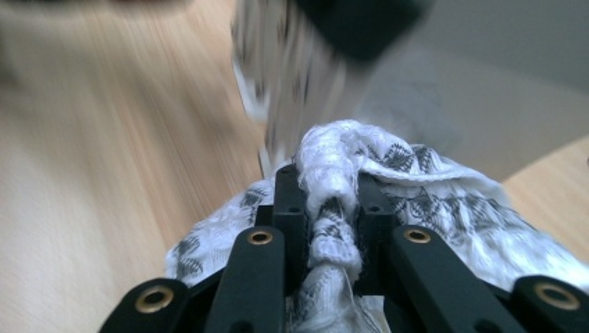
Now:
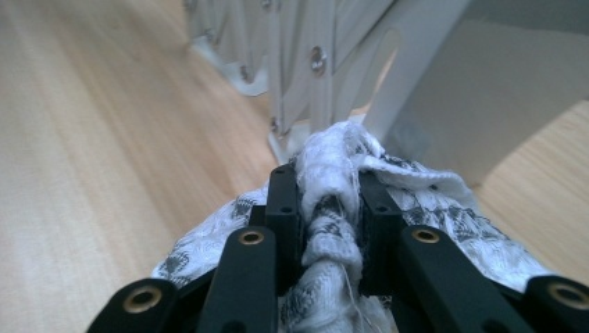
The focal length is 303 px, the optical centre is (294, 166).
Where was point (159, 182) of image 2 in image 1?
[175, 226]
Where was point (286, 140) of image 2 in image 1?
hidden
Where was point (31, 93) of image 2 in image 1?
[69, 118]
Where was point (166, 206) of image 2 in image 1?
hidden
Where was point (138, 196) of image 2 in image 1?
[152, 239]
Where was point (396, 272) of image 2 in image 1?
on the gripper
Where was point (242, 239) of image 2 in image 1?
on the gripper
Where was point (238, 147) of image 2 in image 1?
hidden
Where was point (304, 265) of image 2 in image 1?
on the gripper
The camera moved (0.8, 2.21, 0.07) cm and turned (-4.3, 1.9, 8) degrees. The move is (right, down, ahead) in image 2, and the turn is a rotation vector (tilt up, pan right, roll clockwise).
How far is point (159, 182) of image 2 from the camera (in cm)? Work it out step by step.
Match in image 1: (175, 226)
Lens distortion: small
Corrected for the turn = (175, 226) rotated by (4.3, -1.9, -8) degrees = (173, 220)
Disparity in y = 220 - 182 = 38 px
Pixels from centre = 220 - 166 = 54 px
Depth = (focal length · move down - pixels from centre · move ahead) / disparity = (303 · 2.21 - 54 · 0.07) / 38 = (669.63 - 3.78) / 38 = 665.85 / 38 = 17.5 cm
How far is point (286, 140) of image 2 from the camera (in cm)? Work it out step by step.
Match in image 1: hidden, so can't triangulate
Estimated depth ≈ 20.2 cm
